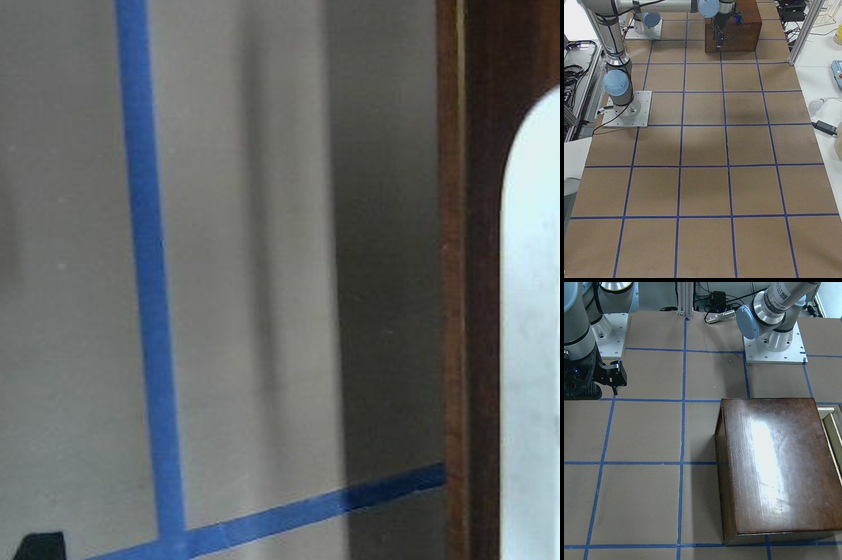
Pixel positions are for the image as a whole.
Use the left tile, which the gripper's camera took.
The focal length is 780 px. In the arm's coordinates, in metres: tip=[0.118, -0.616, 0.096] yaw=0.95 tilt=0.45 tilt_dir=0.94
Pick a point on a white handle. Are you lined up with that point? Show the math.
White handle: at (552, 365)
Spot straight below the gripper: (144, 415)
Gap right in the picture: about 0.023 m
Gap up in the picture: about 0.045 m
Picture right, in the arm's axes = (cos(yaw), sin(yaw)) = (cos(0.95), sin(0.95)) = (0.582, 0.813)
Picture up, in the arm's axes = (-sin(yaw), cos(yaw)) = (-0.813, 0.582)
Move = gap right * picture right + gap up * picture up = 0.023 * (0.582, 0.813) + 0.045 * (-0.813, 0.582) = (-0.023, 0.045) m
New position = tip + move = (0.118, -0.616) + (-0.023, 0.045) = (0.095, -0.571) m
Length of the move = sqrt((-0.023)^2 + 0.045^2) = 0.051 m
Lined up (within 0.02 m)? 0.051 >= 0.02, so no
